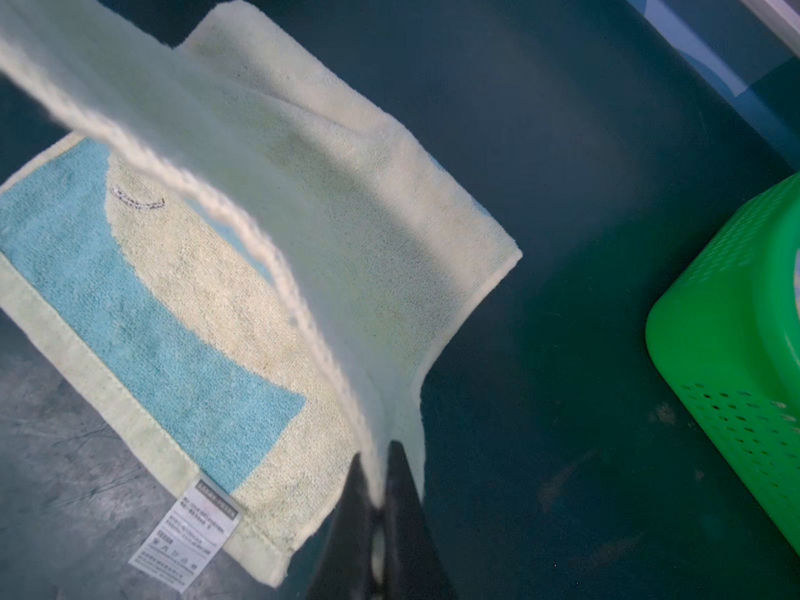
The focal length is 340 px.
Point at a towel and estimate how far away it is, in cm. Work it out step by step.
Pixel: (118, 267)
Edges: (51, 359), (339, 79)
Apparent size = sqrt((339 - 51)^2 + (359 - 79)^2) = 402 px
Physical size: about 22.5 cm
Depth = focal length * physical size / apparent size = 340 * 22.5 / 402 = 19.0 cm
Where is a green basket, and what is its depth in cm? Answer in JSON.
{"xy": [728, 346], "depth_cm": 18.5}
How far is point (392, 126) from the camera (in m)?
0.226
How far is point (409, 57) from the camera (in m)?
0.266
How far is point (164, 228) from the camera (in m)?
0.183
